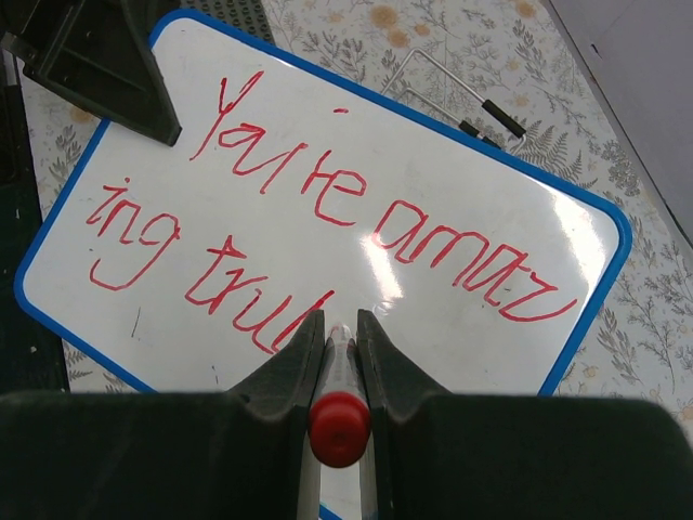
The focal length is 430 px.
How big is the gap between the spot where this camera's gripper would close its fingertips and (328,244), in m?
0.087

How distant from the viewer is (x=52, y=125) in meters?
0.485

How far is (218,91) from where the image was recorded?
0.807 feet

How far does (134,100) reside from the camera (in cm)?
24.4

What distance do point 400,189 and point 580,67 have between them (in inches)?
20.62

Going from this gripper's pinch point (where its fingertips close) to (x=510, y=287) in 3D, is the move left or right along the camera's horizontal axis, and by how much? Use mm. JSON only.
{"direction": "right", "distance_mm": 84}

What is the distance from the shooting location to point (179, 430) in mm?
33

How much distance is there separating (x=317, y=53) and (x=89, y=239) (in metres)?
0.414

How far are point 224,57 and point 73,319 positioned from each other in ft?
0.576

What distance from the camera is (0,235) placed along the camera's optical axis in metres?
0.446

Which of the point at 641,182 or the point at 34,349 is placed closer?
the point at 34,349

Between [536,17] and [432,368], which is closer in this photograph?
[432,368]

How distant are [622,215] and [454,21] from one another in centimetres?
49.1

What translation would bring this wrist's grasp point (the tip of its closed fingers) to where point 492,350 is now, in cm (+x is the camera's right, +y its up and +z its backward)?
(7.5, -2.4, -6.6)

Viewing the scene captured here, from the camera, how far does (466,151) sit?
0.733ft

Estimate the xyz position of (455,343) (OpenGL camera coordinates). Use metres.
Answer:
(0.055, -0.040, -0.218)

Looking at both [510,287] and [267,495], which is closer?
[267,495]

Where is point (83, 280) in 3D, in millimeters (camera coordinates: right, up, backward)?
(-153, -9, -245)

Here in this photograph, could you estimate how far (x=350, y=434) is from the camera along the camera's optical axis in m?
0.069

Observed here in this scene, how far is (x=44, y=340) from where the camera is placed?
1.382 feet

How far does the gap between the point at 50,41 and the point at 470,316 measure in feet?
0.902

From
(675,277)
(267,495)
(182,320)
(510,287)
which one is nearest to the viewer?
(267,495)

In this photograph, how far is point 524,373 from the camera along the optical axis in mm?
211

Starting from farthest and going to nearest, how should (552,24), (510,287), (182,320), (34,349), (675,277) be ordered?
(552,24) → (675,277) → (34,349) → (182,320) → (510,287)

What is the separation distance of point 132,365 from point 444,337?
0.172 m

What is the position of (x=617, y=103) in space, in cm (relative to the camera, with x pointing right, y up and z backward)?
(37.2, 22.1, -57.8)

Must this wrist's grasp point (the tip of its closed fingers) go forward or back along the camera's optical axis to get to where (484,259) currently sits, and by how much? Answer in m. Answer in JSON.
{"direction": "forward", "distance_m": 0.069}
